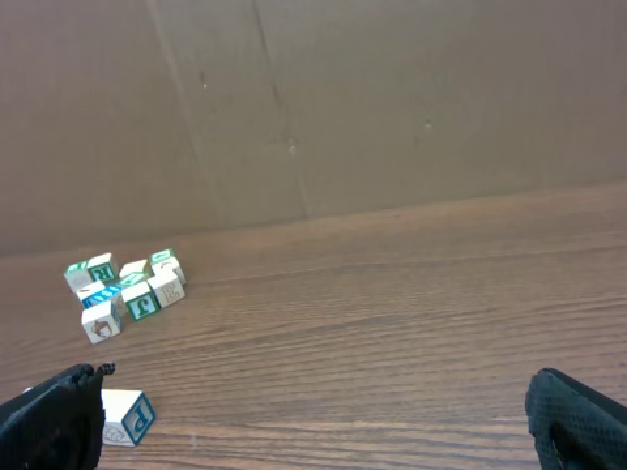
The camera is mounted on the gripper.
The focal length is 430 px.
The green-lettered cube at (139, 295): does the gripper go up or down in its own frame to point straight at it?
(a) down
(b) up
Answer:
(a) down
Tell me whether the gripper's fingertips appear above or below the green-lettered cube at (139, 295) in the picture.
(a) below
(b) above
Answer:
(a) below
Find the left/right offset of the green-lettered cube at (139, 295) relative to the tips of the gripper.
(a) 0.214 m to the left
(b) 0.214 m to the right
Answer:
(a) 0.214 m to the left
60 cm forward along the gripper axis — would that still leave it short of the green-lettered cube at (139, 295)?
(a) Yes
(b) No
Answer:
(b) No
